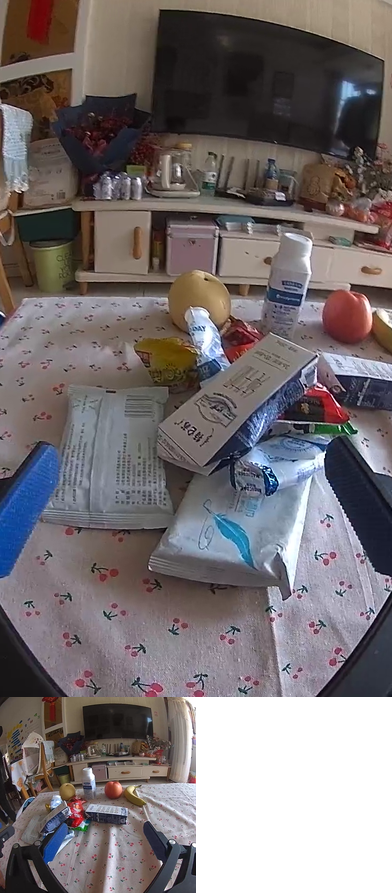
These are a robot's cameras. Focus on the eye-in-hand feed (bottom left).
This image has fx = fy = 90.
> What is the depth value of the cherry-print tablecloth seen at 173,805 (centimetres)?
~29.4 cm
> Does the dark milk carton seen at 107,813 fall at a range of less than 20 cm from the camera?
No
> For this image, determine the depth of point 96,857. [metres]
~0.194 m
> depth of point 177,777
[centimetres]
~119.5 cm
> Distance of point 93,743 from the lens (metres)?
~1.423 m
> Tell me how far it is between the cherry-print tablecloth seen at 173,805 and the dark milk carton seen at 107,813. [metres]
~0.289 m
